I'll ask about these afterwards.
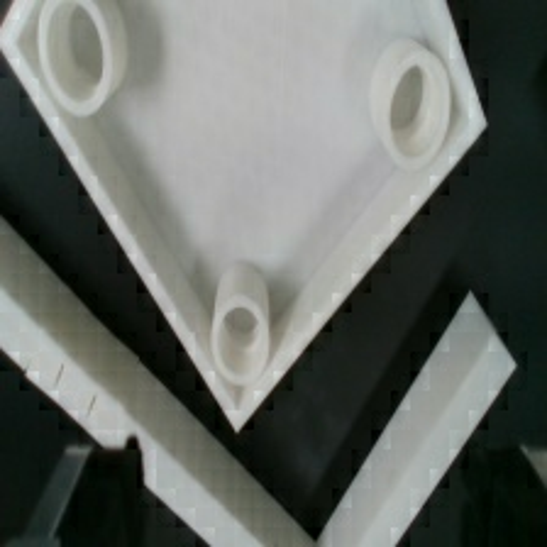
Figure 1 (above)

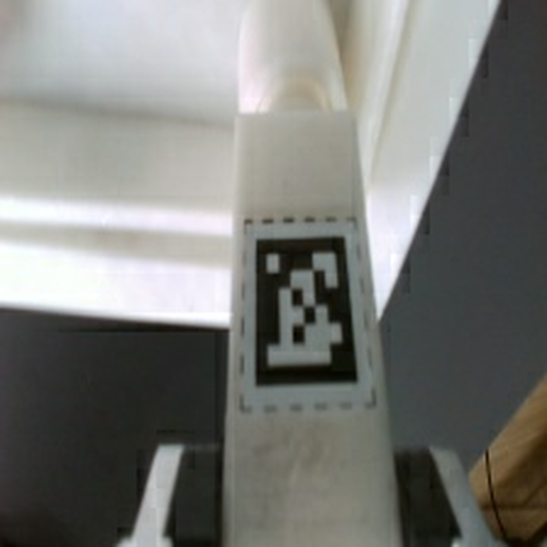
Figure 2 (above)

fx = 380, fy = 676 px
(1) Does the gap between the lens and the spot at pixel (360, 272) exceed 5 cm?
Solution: yep
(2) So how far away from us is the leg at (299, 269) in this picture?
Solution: 7.5 cm or so.
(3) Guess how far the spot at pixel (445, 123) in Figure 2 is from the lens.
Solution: 11.6 cm from the camera.
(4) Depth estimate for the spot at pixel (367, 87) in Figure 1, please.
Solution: I'd say 20.6 cm.
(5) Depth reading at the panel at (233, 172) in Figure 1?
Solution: 21.6 cm from the camera.
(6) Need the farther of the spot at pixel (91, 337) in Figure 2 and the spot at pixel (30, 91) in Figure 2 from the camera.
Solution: That would be the spot at pixel (91, 337) in Figure 2.
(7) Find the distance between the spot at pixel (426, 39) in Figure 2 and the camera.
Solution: The depth is 10.4 cm.
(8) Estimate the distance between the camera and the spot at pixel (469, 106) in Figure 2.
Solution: The depth is 15.1 cm.
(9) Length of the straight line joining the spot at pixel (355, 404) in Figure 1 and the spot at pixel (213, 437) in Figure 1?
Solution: Around 9.5 cm, point to point.
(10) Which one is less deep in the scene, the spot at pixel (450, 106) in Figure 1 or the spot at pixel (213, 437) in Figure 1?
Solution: The spot at pixel (450, 106) in Figure 1 is the nearer one.
